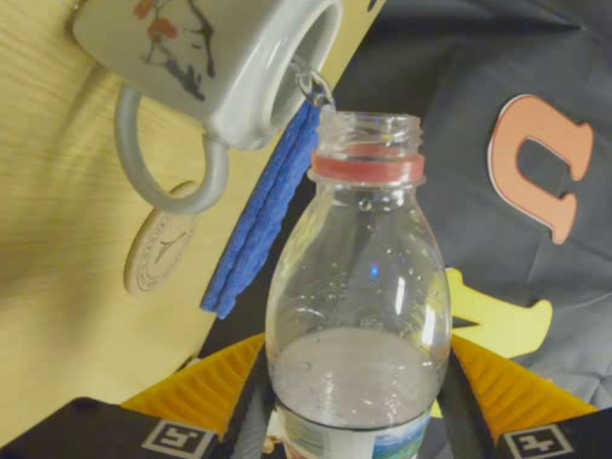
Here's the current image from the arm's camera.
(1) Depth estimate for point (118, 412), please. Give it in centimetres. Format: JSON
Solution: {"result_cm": 7.9}
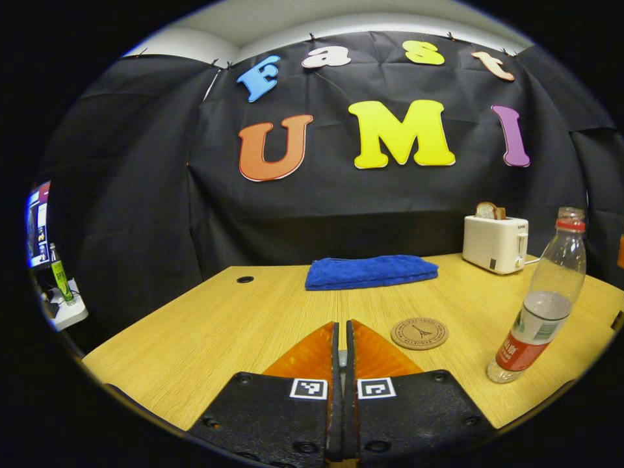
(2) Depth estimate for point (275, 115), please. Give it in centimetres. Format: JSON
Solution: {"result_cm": 72.4}
